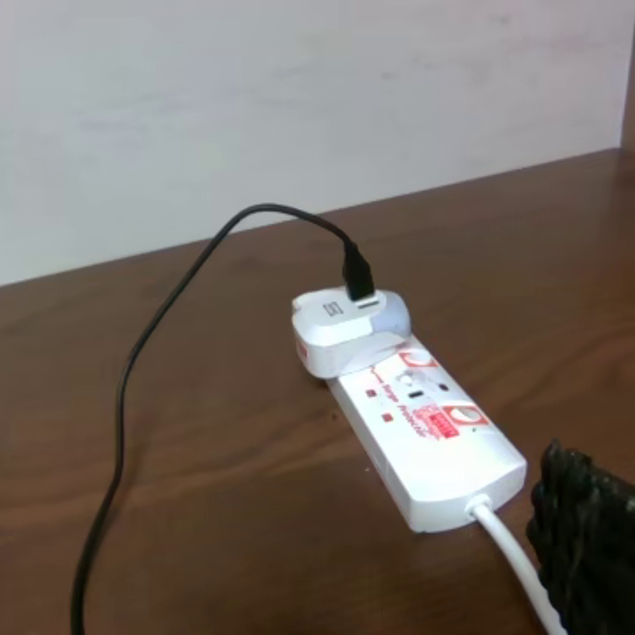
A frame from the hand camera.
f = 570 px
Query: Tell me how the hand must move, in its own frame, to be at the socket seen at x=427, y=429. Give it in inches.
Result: The gripper should go 4.0 in to the right, 4.3 in down and 7.0 in forward.
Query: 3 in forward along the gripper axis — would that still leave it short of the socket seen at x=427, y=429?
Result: yes
